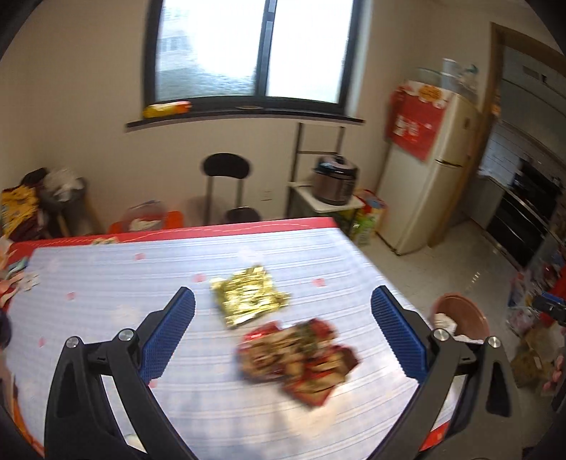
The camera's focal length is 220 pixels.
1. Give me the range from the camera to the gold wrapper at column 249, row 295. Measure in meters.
~0.417 meters.
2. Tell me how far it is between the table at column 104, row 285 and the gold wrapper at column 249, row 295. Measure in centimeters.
~35.8 centimeters.
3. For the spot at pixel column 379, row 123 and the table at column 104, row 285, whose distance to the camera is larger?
The spot at pixel column 379, row 123.
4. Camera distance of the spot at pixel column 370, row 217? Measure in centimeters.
~161.3 centimeters.
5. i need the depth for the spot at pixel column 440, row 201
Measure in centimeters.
~144.0 centimeters.
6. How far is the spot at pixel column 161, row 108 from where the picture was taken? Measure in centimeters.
~91.9 centimeters.
